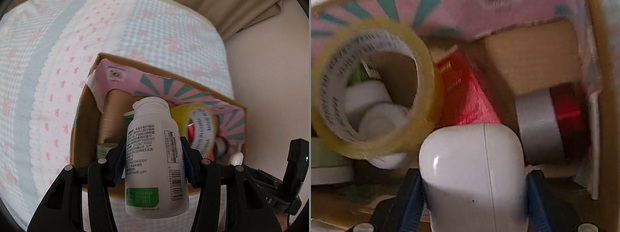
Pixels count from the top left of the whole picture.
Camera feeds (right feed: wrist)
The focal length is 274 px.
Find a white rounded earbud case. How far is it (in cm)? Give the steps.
Pixel: (473, 156)
Edge pixels: (426, 196), (525, 182)
Size in pixels = sqrt((525 - 426)^2 + (196 - 182)^2) = 100 px
Actual size: about 4.1 cm
Distance from the camera = focal length * actual size / size in pixels = 274 * 4.1 / 100 = 11.2 cm
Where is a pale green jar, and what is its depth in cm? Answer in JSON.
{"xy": [317, 161], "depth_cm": 22.4}
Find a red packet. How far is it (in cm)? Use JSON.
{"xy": [467, 93], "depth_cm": 19.6}
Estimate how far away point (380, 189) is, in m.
0.233
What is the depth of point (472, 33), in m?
0.226
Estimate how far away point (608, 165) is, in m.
0.116
